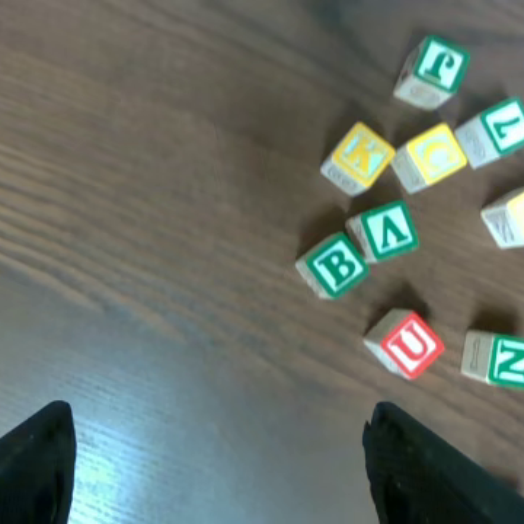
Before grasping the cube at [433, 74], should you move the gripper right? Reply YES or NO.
YES.

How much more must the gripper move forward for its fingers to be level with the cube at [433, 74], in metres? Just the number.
0.244

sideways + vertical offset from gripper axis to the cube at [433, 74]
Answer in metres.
right by 0.134 and up by 0.048

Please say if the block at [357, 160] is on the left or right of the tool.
right

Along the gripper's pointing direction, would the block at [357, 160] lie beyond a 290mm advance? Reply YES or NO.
NO.

